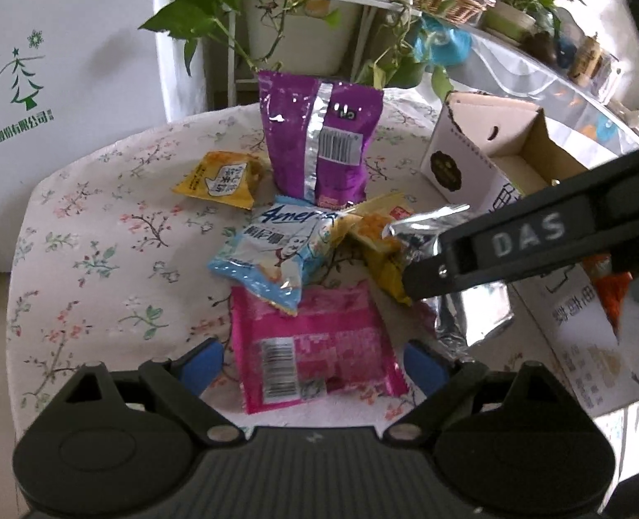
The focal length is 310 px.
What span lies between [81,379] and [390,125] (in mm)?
385

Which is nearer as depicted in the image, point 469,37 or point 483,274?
point 483,274

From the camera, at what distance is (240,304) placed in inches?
6.27

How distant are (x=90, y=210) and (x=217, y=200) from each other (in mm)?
127

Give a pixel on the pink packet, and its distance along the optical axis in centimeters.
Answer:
[317,348], 15.1 centimeters

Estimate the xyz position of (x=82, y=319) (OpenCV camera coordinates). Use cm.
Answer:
(-14.9, 3.7, 15.0)

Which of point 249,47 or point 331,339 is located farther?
point 249,47

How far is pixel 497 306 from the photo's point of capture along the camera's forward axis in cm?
14.6

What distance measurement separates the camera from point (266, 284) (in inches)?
6.12

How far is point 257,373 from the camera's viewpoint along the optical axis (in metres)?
0.142

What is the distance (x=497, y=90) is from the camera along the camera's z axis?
0.440m

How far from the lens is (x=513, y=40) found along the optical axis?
519mm

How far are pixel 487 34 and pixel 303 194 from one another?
65.3cm

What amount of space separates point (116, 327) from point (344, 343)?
0.134 metres

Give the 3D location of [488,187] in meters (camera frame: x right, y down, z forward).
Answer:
(0.130, -0.056, 0.208)

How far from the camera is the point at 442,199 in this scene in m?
0.261

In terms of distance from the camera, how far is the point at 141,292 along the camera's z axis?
0.556ft
